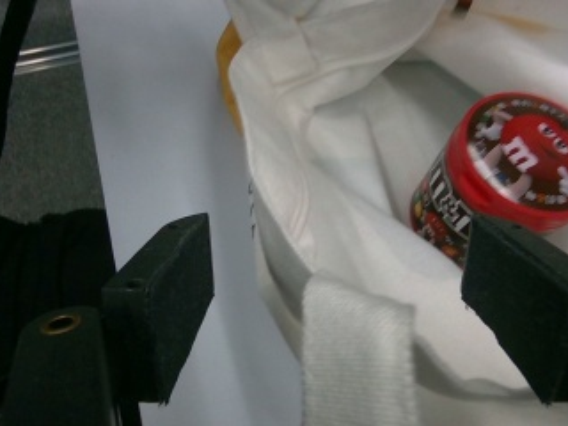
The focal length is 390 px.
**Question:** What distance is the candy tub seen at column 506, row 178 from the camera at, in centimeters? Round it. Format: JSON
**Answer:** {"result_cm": 15}

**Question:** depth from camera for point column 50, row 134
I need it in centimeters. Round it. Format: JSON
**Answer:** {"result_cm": 101}

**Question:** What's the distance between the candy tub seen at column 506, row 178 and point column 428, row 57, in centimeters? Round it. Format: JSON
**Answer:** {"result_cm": 12}

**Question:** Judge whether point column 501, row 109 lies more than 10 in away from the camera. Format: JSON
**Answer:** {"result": false}

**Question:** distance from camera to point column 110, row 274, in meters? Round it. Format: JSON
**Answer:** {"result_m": 0.30}

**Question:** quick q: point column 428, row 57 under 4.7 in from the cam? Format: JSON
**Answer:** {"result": false}

